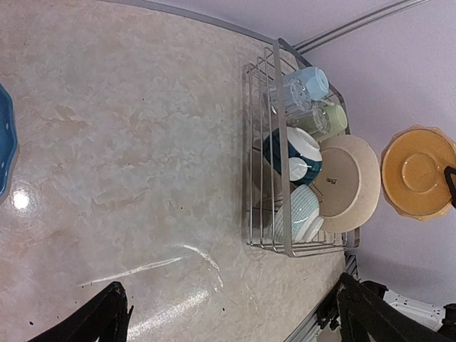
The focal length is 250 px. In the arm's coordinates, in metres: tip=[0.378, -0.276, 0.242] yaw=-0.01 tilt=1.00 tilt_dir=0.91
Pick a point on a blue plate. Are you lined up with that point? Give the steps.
Blue plate: pixel (10, 151)
Spot straight below the gripper: (96, 257)
Error right in the picture ≈ -0.117 m
Error up in the picture ≈ 0.100 m
Picture right, in the arm's axes = (cos(yaw), sin(yaw)) = (cos(-0.01), sin(-0.01)) = (1.000, -0.010)
Picture up, in the arm's axes = (-sin(yaw), cos(yaw)) = (0.010, 1.000)
Move = error right · picture right + error up · picture up = -0.117 · (1.000, -0.010) + 0.100 · (0.010, 1.000) = (-0.116, 0.101) m
Goal = tip + move = (0.378, -0.276) + (-0.116, 0.101) = (0.262, -0.175) m
Distance to move = √((-0.116)² + 0.101²) = 0.154 m
Lined up (within 0.02 m)? 0.154 ≥ 0.02, so no
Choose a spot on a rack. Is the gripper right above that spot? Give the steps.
Rack: pixel (260, 199)
Spot straight below the gripper: (96, 257)
Error right in the picture ≈ 0.292 m
Error up in the picture ≈ 0.102 m
Picture right, in the arm's axes = (cos(yaw), sin(yaw)) = (cos(-0.01), sin(-0.01)) = (1.000, -0.010)
Picture up, in the arm's axes = (-sin(yaw), cos(yaw)) = (0.010, 1.000)
Move = error right · picture right + error up · picture up = 0.292 · (1.000, -0.010) + 0.102 · (0.010, 1.000) = (0.293, 0.099) m
Goal = tip + move = (0.378, -0.276) + (0.293, 0.099) = (0.671, -0.177) m
Distance to move = √(0.293² + 0.099²) = 0.309 m
Lined up (within 0.02 m)? 0.309 ≥ 0.02, so no
